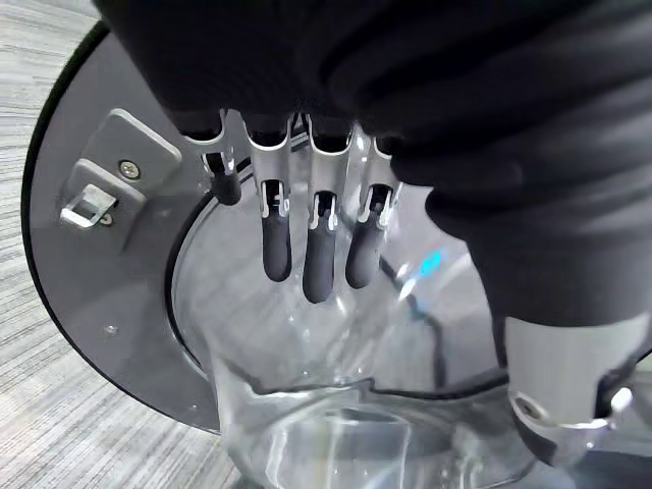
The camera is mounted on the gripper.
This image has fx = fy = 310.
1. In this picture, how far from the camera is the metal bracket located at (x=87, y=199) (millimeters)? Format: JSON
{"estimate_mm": 179}
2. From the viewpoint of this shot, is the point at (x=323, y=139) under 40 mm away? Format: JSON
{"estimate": false}
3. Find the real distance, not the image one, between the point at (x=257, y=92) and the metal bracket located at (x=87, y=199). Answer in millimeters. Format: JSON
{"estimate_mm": 161}
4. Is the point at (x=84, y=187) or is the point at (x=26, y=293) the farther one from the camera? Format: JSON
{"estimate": "point at (x=26, y=293)"}
